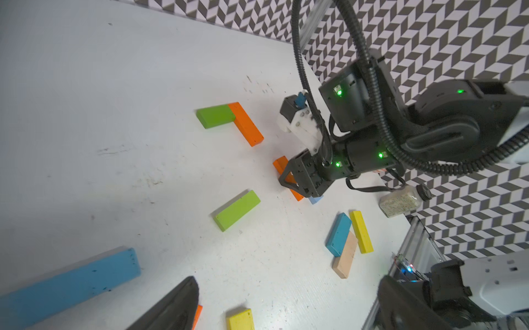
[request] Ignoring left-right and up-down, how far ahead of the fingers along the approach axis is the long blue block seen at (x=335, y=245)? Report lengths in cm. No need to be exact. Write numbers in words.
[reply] twenty centimetres
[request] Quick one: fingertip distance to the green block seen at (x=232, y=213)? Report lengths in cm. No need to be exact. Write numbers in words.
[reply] twenty centimetres
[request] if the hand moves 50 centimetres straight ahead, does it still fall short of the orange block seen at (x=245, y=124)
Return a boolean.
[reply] false
